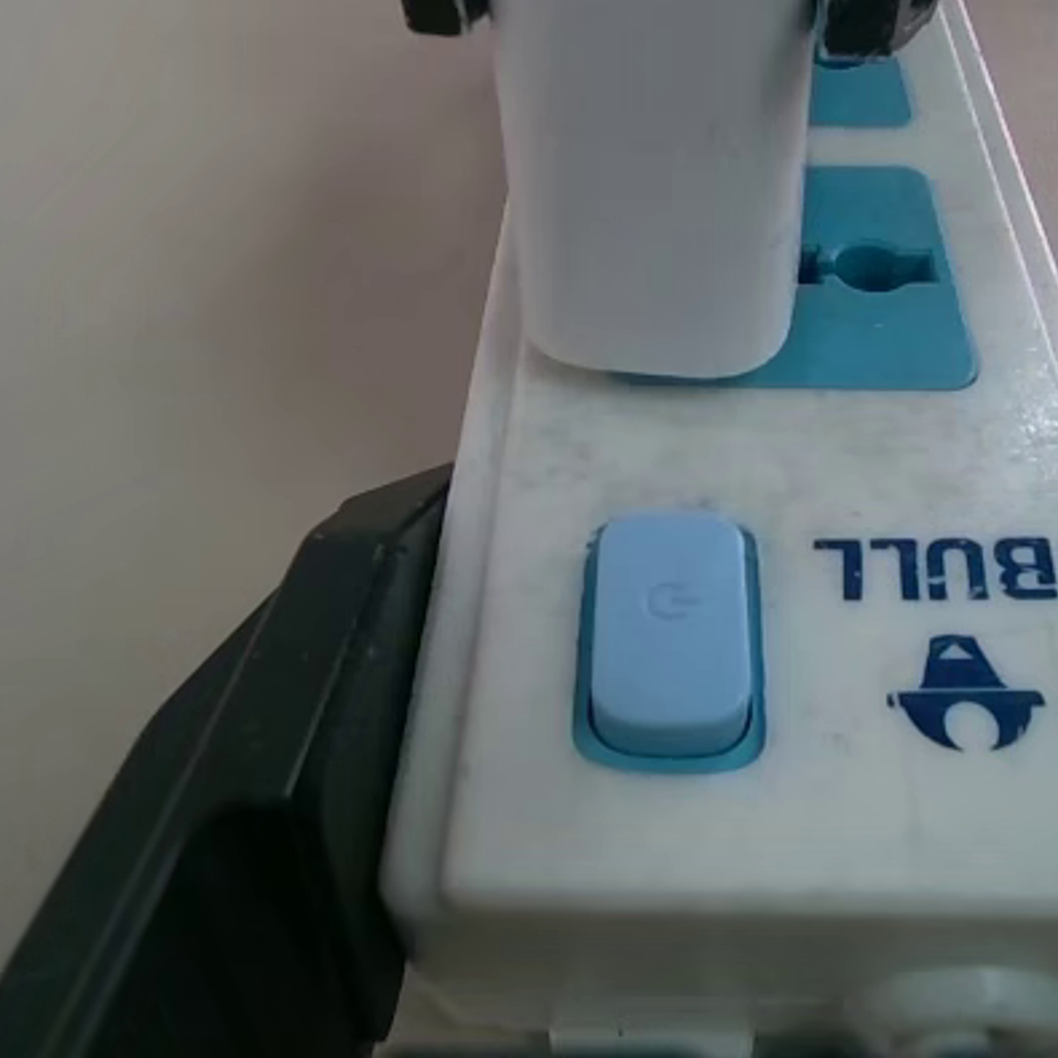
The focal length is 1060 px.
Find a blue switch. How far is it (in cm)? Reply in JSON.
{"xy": [676, 638], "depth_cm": 7.6}
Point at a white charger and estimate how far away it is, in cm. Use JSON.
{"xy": [646, 68], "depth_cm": 7.1}
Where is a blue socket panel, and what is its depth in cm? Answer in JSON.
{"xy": [890, 293], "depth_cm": 10.6}
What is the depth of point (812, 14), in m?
0.07
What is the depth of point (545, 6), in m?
0.07
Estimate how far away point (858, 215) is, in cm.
11.4
